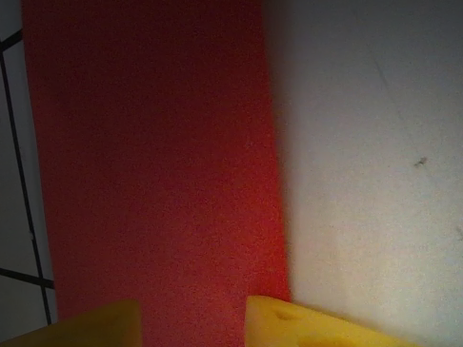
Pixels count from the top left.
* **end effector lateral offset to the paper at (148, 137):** 12 millimetres to the left.
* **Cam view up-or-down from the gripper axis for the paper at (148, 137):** Up.
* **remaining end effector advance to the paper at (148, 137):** 29 millimetres.
